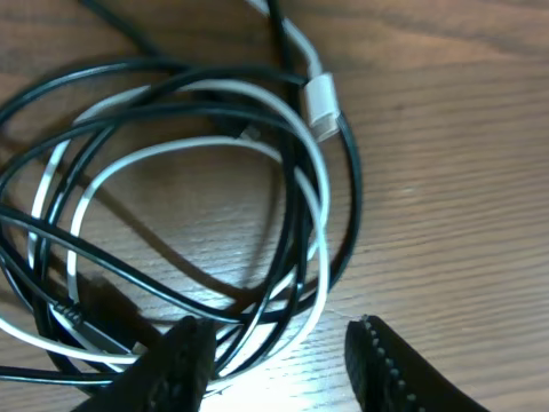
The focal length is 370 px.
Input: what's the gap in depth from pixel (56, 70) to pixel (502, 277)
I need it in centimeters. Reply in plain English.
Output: 4.3 cm.
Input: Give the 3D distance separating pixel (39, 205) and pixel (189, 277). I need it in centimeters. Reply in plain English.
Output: ~6.2 cm
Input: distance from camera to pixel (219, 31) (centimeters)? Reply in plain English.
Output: Its depth is about 14.1 cm.
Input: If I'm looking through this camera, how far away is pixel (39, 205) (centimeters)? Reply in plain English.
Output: Looks like 13.8 cm.
